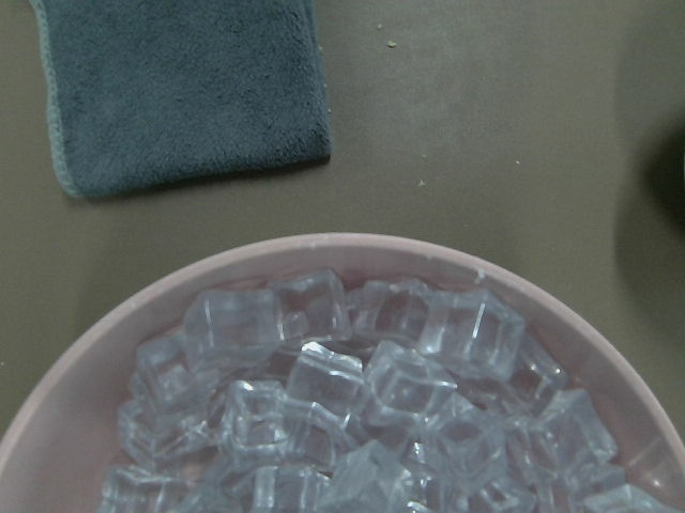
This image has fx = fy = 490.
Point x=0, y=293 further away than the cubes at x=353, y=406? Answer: Yes
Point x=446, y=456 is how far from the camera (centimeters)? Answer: 17.0 cm
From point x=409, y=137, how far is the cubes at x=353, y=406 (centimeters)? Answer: 12.9 cm
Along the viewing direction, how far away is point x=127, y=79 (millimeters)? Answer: 226 mm
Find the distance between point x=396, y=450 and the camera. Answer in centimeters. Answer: 17.3 cm
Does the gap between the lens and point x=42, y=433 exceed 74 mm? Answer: Yes
